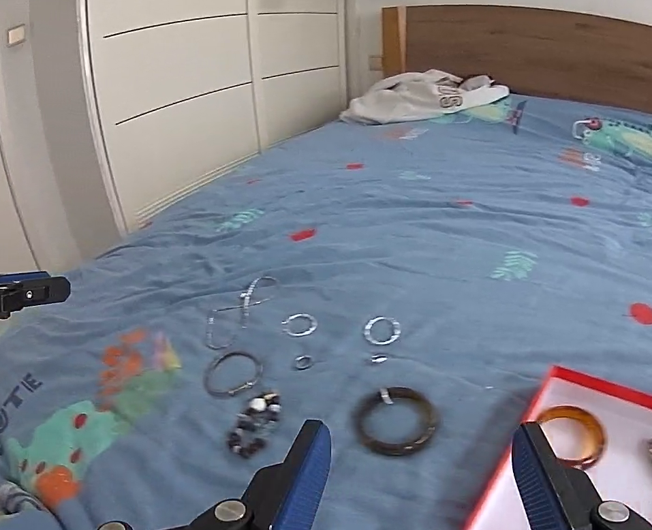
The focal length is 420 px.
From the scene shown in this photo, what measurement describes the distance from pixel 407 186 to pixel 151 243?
0.565m

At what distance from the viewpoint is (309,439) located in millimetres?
104

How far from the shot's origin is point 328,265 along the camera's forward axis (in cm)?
62.3

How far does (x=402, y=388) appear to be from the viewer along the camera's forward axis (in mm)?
398

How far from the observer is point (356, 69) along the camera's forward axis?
2109mm

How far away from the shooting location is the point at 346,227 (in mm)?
734

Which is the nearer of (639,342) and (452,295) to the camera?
(639,342)

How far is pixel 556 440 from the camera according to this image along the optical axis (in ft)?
1.038

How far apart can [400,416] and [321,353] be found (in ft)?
0.432

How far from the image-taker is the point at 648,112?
124.6 cm

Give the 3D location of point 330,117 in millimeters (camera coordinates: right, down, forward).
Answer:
(-2, -779, 2137)

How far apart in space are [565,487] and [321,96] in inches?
84.95

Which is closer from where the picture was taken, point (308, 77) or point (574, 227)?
point (574, 227)

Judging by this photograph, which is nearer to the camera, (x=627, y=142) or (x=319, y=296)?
(x=319, y=296)

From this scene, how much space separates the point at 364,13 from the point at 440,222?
1.733 metres

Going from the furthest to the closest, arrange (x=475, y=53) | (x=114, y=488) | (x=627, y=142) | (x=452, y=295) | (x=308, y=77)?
(x=308, y=77), (x=475, y=53), (x=627, y=142), (x=452, y=295), (x=114, y=488)

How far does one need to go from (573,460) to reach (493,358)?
0.152 metres

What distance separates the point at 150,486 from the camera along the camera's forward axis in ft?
1.157

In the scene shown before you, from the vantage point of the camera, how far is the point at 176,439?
1.315 feet

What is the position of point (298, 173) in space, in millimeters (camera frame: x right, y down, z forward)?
(-76, -231, 1050)

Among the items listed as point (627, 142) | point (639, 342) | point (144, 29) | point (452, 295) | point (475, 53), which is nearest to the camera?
point (639, 342)

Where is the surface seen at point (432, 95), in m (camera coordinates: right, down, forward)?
(0.360, -0.637, 1.431)

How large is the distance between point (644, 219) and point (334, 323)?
0.678 m
